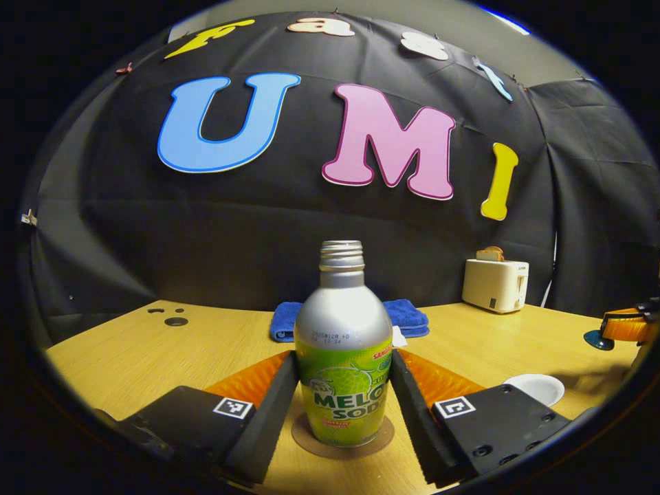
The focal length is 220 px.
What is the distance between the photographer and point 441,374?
0.302 feet

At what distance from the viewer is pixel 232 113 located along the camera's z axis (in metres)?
0.368

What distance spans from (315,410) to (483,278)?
2.030ft

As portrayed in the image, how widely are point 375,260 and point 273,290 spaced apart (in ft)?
0.835

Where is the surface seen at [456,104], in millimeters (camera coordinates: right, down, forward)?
(386, -520, 464)

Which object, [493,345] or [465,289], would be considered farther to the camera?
[465,289]

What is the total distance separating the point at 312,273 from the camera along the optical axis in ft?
1.643

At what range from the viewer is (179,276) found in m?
0.443

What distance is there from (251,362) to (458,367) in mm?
323

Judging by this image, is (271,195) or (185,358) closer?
(185,358)

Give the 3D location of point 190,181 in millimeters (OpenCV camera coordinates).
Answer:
(-305, -164, 388)

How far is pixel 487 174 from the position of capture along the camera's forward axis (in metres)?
0.527

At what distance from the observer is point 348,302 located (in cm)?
12.1

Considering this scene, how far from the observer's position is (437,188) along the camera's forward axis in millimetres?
498

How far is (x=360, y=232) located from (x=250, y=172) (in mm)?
283

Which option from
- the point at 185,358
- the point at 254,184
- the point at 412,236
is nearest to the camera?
the point at 185,358

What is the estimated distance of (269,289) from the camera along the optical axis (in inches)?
19.31
